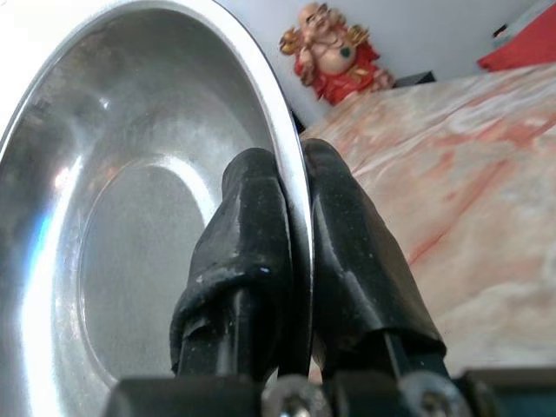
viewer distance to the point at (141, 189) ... 6.0 inches.
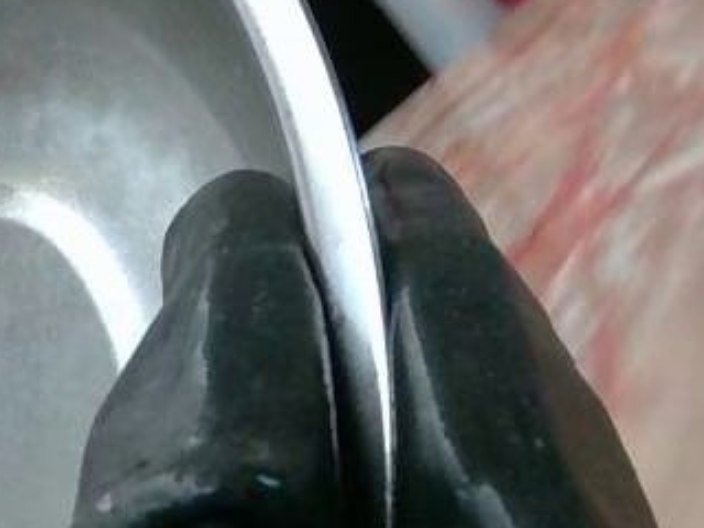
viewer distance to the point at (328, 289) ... 2.7 inches.
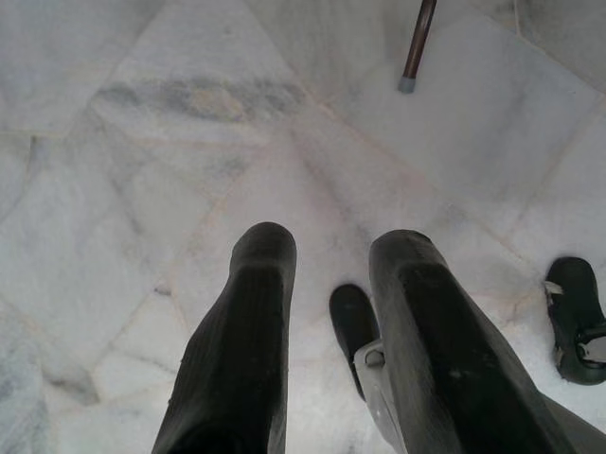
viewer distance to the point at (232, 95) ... 25.6 inches.
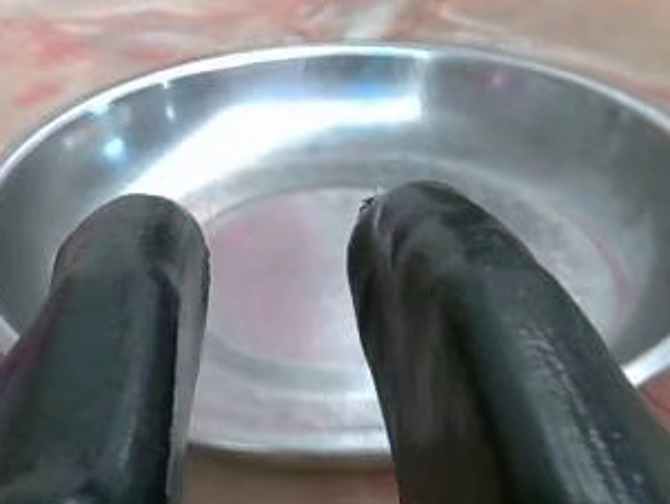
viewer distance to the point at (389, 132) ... 11.9 inches.
